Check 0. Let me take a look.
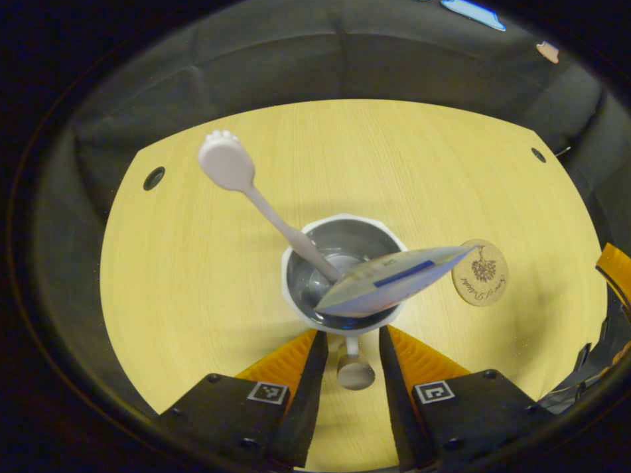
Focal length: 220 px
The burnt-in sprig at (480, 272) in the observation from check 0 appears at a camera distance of 7.5 in.
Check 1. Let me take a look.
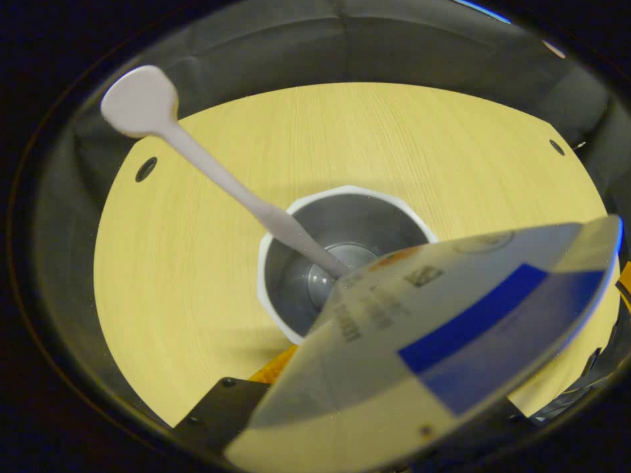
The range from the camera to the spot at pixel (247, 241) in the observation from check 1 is 8.5 in.
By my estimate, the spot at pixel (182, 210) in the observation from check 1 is 9.7 in from the camera.
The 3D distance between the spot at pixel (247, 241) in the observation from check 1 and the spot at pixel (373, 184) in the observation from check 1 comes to 6.0 in.
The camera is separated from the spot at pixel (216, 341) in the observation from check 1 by 7.4 in.
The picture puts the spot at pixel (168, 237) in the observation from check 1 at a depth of 9.4 in.
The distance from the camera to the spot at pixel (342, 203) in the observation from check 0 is 10.3 in.
